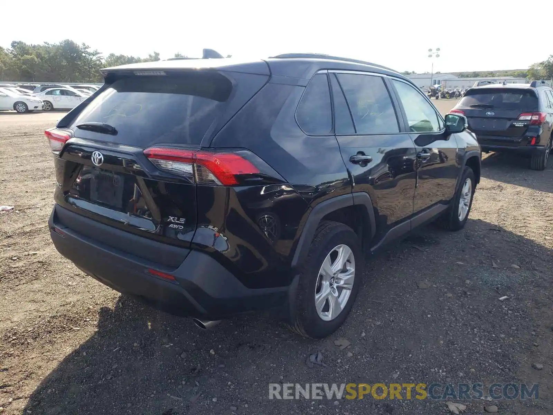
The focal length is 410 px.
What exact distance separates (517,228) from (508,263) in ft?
3.87

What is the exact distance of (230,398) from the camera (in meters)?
2.42

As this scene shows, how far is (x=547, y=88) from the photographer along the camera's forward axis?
8898mm

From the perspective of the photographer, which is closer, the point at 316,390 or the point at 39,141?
the point at 316,390

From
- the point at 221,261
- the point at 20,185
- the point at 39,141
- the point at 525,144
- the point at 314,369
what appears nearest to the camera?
the point at 221,261

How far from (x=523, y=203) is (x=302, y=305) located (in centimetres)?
510

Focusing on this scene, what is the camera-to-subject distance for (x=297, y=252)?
8.07ft

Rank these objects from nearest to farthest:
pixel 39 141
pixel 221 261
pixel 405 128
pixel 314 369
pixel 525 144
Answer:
pixel 221 261, pixel 314 369, pixel 405 128, pixel 525 144, pixel 39 141

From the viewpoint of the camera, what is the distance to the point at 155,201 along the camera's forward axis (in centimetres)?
220

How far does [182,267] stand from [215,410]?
873mm

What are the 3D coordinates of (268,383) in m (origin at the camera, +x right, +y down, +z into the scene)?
(-0.05, 1.09, 2.55)

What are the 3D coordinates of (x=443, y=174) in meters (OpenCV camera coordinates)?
(1.72, -0.34, 4.21)

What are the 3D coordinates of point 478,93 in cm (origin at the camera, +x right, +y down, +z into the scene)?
(428, -241, 867)

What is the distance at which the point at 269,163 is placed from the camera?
7.36 ft

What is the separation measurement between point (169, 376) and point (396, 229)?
217 cm

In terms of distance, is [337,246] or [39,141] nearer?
[337,246]

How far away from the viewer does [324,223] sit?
9.09ft

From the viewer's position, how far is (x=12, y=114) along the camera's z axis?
21.4 metres

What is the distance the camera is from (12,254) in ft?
13.3

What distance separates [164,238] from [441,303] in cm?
240

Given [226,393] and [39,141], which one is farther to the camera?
[39,141]

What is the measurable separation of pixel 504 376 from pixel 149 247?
2324 millimetres

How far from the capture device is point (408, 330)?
3.05 metres
